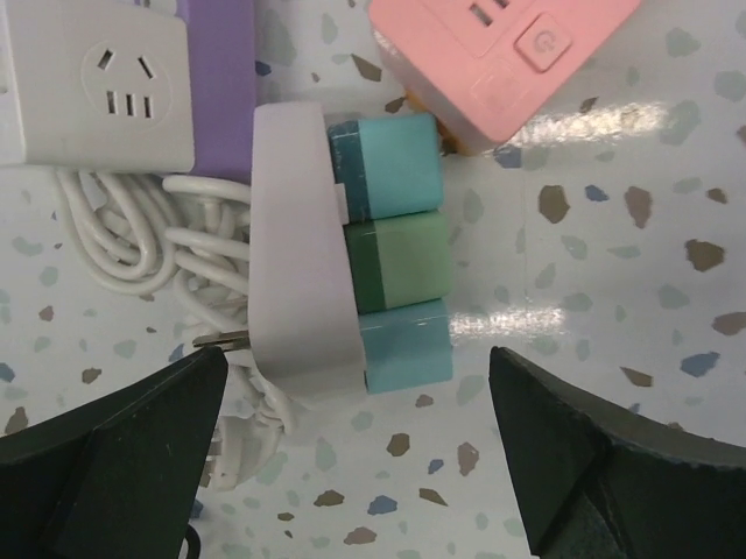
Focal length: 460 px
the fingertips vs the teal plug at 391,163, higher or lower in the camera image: Lower.
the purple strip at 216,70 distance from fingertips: 13.3 centimeters.
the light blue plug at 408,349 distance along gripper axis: 3.6 centimeters.
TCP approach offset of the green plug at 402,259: 6.0 centimeters.
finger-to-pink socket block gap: 10.2 centimeters.
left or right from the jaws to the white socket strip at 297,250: Left.
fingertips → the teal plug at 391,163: 8.3 centimeters.
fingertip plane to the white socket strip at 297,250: 2.0 centimeters.
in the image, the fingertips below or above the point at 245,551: Above.
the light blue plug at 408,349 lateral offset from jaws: Right 2.1 centimeters.
